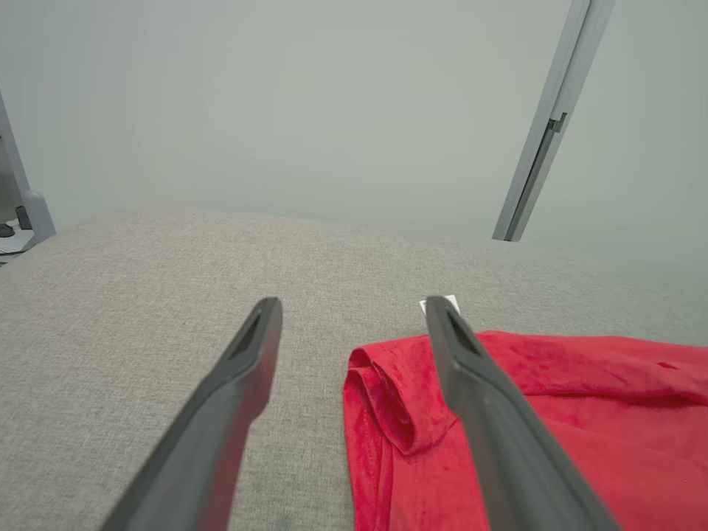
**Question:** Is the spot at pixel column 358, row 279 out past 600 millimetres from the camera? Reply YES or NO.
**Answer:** NO

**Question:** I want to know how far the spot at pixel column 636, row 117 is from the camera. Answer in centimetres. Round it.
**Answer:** Depth: 47 centimetres.

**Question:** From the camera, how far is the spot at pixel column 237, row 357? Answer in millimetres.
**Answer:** The spot at pixel column 237, row 357 sits about 80 millimetres away.

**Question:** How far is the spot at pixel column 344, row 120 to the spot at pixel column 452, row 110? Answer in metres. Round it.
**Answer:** Best guess: 0.15 metres.

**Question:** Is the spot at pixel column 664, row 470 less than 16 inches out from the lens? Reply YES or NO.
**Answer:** YES

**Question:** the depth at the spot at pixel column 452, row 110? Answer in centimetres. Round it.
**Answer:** About 50 centimetres.

